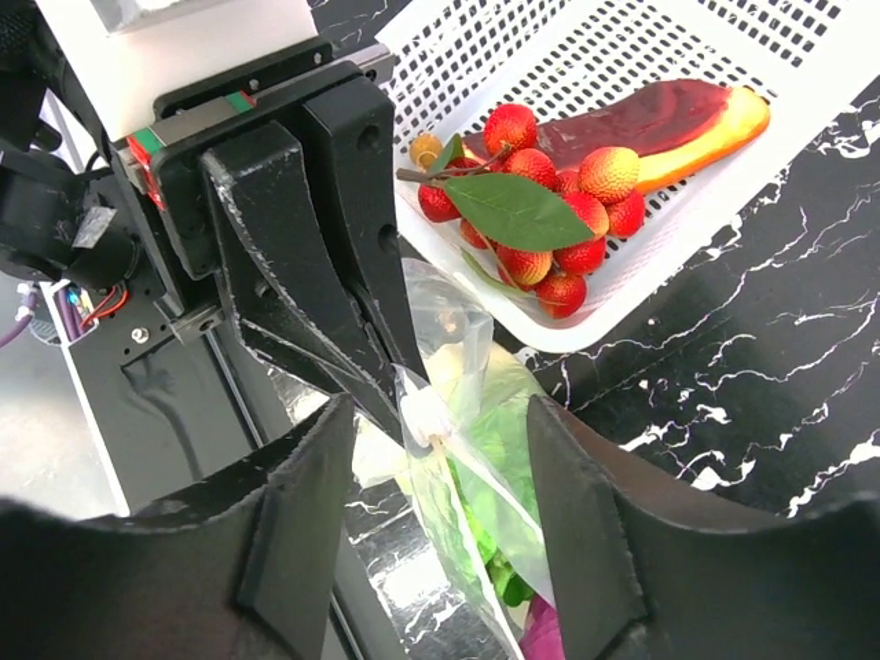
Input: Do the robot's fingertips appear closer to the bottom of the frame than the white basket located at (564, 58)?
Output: yes
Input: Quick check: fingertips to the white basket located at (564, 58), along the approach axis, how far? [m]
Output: 0.406
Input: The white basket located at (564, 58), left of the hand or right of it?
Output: right
